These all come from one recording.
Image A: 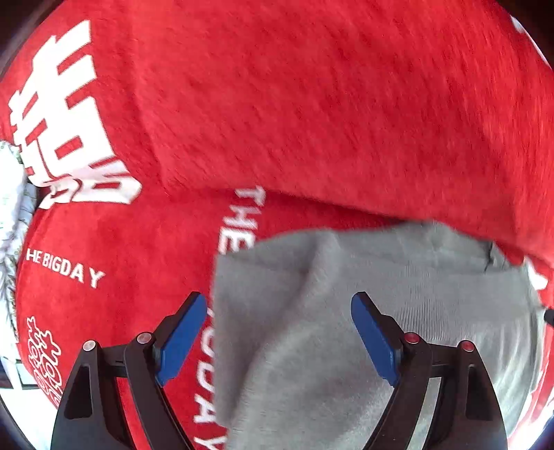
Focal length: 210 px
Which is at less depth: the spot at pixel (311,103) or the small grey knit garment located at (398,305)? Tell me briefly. The spot at pixel (311,103) is closest.
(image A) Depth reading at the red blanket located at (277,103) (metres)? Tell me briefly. The depth is 0.108 metres.
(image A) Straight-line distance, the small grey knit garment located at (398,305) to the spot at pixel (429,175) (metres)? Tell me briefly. Estimated: 0.111 metres.
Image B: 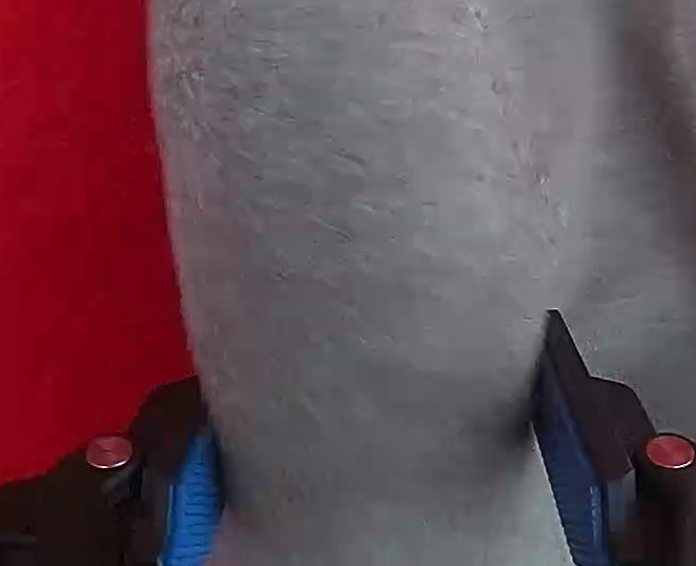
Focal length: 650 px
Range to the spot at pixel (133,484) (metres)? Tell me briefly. Around 0.084 metres.
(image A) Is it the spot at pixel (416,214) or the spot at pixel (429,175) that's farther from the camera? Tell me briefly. The spot at pixel (416,214), it's more distant.
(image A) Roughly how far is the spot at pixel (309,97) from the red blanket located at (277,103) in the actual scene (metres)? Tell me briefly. Best guess: 0.020 metres.
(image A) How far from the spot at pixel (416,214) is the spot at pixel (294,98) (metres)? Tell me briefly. They're about 0.145 metres apart.
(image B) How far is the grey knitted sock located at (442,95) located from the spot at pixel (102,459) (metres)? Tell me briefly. I'd say 0.074 metres.
